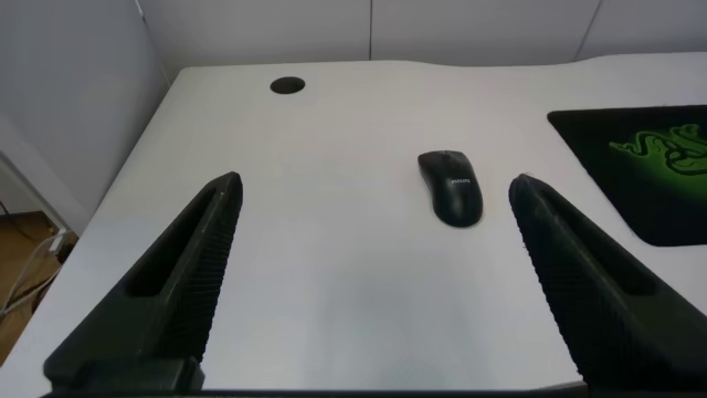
true distance the point at (381, 207) to the mouse seen at (451, 187): 3 in.
the mouse seen at (451, 187) depth (from camera): 15 in.
range to the point at (403, 174): 18 in.
range to the point at (484, 181): 17 in.
3D dist the point at (403, 174) to the point at (521, 261): 7 in.
the point at (454, 179) z distance from camera: 15 in.
d_depth(the point at (472, 33), the point at (381, 207)): 10 in.
